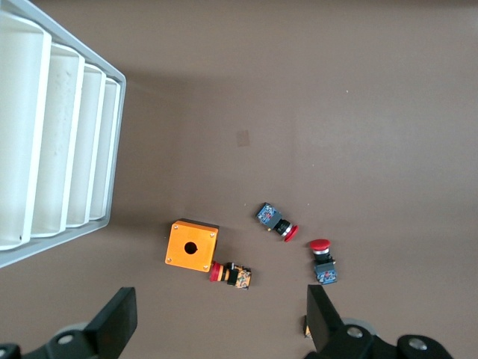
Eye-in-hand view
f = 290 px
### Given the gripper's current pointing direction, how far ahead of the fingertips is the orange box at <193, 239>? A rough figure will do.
About 13 inches.

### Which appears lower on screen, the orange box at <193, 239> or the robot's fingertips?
The robot's fingertips are lower in the frame.

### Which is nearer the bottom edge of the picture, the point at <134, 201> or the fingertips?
The fingertips are closer to the bottom edge than the point at <134, 201>.

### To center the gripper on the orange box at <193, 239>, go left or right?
I'd say left.

